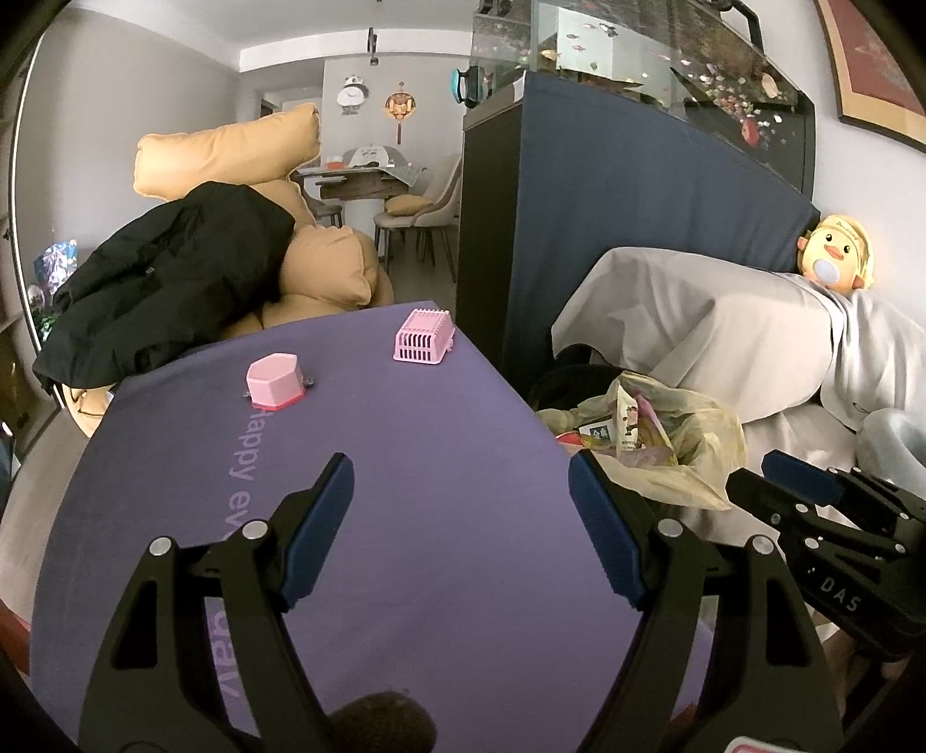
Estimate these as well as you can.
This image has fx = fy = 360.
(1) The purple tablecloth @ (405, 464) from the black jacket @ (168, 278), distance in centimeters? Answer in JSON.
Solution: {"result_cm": 62.2}
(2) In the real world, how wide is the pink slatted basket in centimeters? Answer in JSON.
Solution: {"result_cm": 7.0}
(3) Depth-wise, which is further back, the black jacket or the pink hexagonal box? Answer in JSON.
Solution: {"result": "black jacket"}
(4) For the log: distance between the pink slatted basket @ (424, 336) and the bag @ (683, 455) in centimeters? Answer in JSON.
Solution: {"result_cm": 32.9}
